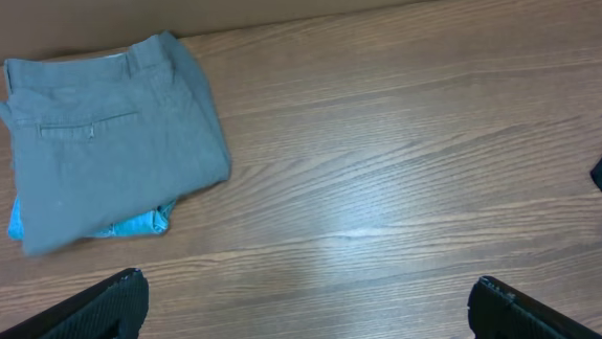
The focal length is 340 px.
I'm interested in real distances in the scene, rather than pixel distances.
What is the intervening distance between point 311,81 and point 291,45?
3.05 inches

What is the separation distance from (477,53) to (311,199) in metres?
0.378

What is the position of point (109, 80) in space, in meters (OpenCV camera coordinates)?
(-0.273, -0.128, 0.489)

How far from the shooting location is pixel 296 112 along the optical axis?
0.554m

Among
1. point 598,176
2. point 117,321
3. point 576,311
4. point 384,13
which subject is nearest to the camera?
point 117,321

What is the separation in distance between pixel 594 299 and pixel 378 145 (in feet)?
1.209

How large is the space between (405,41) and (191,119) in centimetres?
38.0

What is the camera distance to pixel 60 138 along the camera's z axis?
46.5cm

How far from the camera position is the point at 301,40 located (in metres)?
0.589

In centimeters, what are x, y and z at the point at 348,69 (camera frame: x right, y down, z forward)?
(8.0, -16.9, 57.0)

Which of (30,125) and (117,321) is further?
(30,125)

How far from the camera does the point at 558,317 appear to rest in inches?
2.64

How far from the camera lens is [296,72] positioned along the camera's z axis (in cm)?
57.3

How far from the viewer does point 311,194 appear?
1.699 ft

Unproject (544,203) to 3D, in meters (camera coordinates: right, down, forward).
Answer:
(0.366, 0.051, 0.495)

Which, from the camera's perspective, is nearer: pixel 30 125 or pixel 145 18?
pixel 30 125

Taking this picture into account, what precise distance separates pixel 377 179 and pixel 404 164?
0.049 meters

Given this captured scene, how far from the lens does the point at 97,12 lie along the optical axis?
518 mm

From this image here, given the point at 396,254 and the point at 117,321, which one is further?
the point at 396,254

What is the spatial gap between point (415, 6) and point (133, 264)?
628 millimetres

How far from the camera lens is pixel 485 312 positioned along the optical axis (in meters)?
0.086

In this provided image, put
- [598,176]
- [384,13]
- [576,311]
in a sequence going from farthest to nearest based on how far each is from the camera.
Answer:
[384,13] → [598,176] → [576,311]

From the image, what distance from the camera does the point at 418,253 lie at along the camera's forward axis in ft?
1.596
